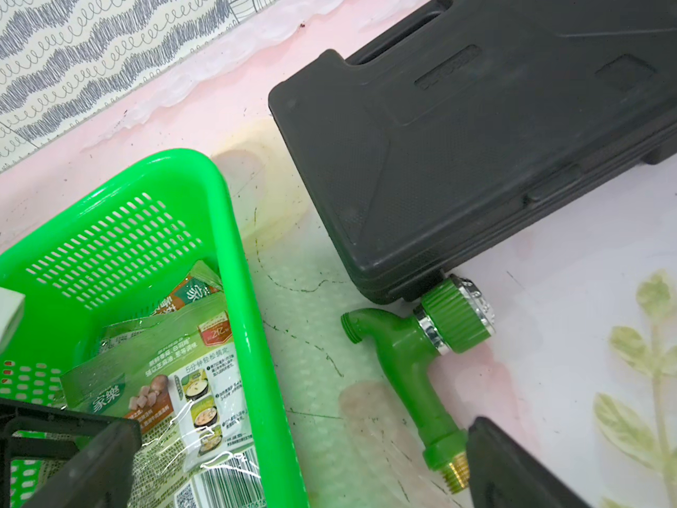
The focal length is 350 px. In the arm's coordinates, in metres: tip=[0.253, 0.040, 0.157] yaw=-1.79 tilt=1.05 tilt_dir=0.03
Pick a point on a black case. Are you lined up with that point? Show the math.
Black case: at (560, 70)
Where the gripper would land, going straight down: (392, 452)
Offset right in the image: about 0.128 m
Offset up in the image: about 0.174 m
Image right, in the arm's axes = (cos(yaw), sin(yaw)) = (cos(-1.79), sin(-1.79)) = (-0.217, -0.976)
Image up, in the arm's axes = (-sin(yaw), cos(yaw)) = (0.976, -0.217)
Move = offset right * image right + offset up * image up = 0.128 * (-0.217, -0.976) + 0.174 * (0.976, -0.217) = (0.142, -0.163) m
Target = tip + move = (0.253, 0.040) + (0.142, -0.163) = (0.395, -0.123) m
Length of the move = sqrt(0.142^2 + (-0.163)^2) = 0.216 m
Lined up (within 0.02 m)? 0.216 >= 0.02, so no
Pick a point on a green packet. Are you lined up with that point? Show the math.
Green packet: at (164, 380)
Where the gripper would land, going straight down: (392, 452)
Offset right in the image: about -0.146 m
Offset up in the image: about 0.040 m
Image right, in the arm's axes = (cos(yaw), sin(yaw)) = (cos(-1.79), sin(-1.79)) = (-0.217, -0.976)
Image up, in the arm's axes = (-sin(yaw), cos(yaw)) = (0.976, -0.217)
Move = offset right * image right + offset up * image up = -0.146 * (-0.217, -0.976) + 0.040 * (0.976, -0.217) = (0.071, 0.134) m
Target = tip + move = (0.253, 0.040) + (0.071, 0.134) = (0.324, 0.174) m
Length of the move = sqrt(0.071^2 + 0.134^2) = 0.152 m
Lined up (within 0.02 m)? 0.152 >= 0.02, so no
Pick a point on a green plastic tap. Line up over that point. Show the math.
Green plastic tap: at (448, 323)
Where the gripper would land, going straight down: (392, 452)
Offset right in the image: about 0.044 m
Offset up in the image: about 0.058 m
Image right, in the arm's axes = (cos(yaw), sin(yaw)) = (cos(-1.79), sin(-1.79)) = (-0.217, -0.976)
Image up, in the arm's axes = (-sin(yaw), cos(yaw)) = (0.976, -0.217)
Move = offset right * image right + offset up * image up = 0.044 * (-0.217, -0.976) + 0.058 * (0.976, -0.217) = (0.047, -0.056) m
Target = tip + move = (0.253, 0.040) + (0.047, -0.056) = (0.300, -0.016) m
Length of the move = sqrt(0.047^2 + (-0.056)^2) = 0.073 m
Lined up before the move (within 0.02 m)? 0.073 >= 0.02, so no
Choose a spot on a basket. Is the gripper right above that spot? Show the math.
Basket: at (94, 268)
Where the gripper would land, going straight down: (392, 452)
Offset right in the image: about -0.234 m
Offset up in the image: about 0.130 m
Image right, in the arm's axes = (cos(yaw), sin(yaw)) = (cos(-1.79), sin(-1.79)) = (-0.217, -0.976)
Image up, in the arm's axes = (-sin(yaw), cos(yaw)) = (0.976, -0.217)
Move = offset right * image right + offset up * image up = -0.234 * (-0.217, -0.976) + 0.130 * (0.976, -0.217) = (0.178, 0.200) m
Target = tip + move = (0.253, 0.040) + (0.178, 0.200) = (0.431, 0.240) m
Length of the move = sqrt(0.178^2 + 0.200^2) = 0.268 m
Lined up (within 0.02 m)? 0.268 >= 0.02, so no
